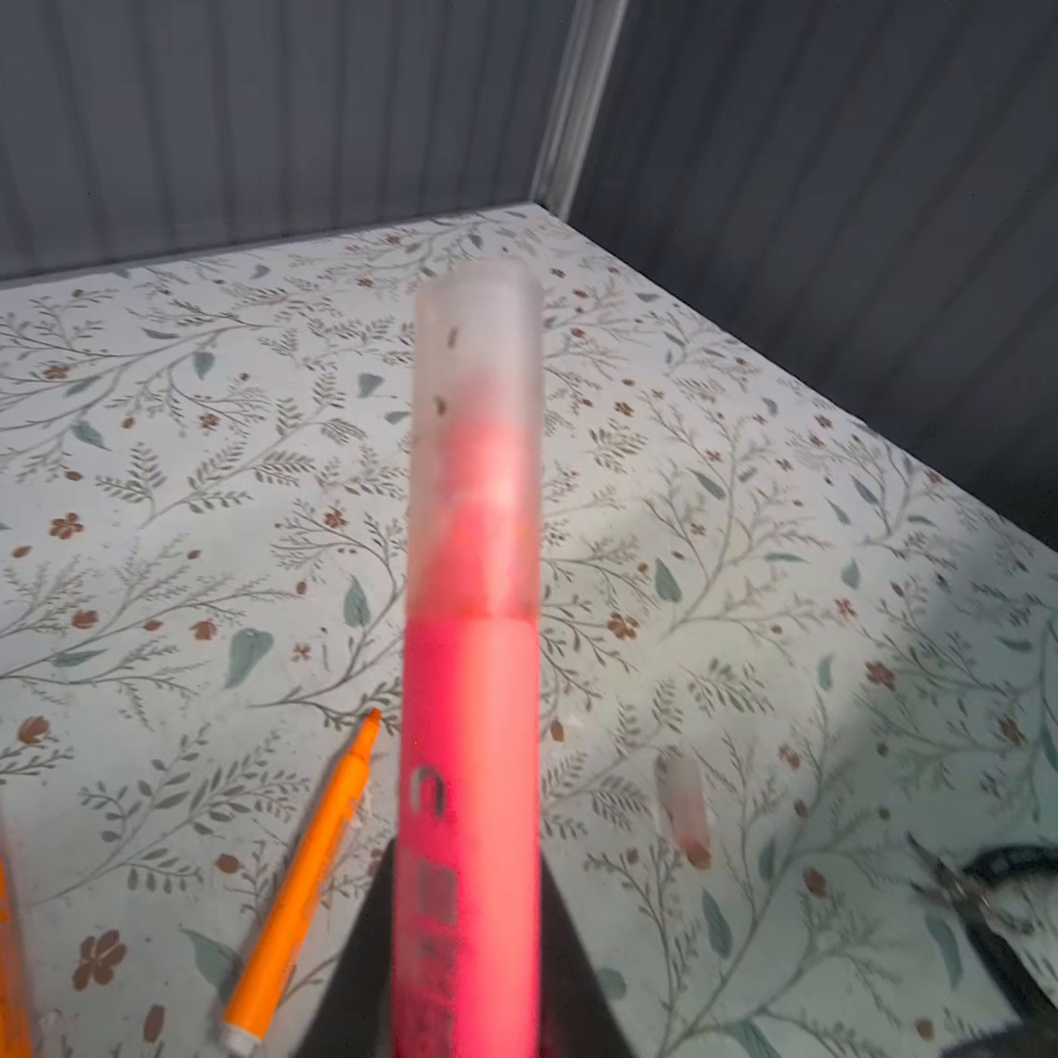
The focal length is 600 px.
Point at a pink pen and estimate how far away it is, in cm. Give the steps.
Pixel: (466, 879)
Endpoints: (405, 659), (539, 660)
Span in the image = sqrt((539 - 405)^2 + (660 - 659)^2) = 134 px
Actual span: about 1.4 cm
Depth = focal length * actual span / span in the image = 600 * 1.4 / 134 = 6.3 cm
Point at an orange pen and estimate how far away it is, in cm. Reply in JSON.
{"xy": [266, 972], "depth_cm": 20.7}
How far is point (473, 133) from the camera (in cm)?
67.4
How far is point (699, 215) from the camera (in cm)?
66.1
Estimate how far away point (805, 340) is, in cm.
62.2
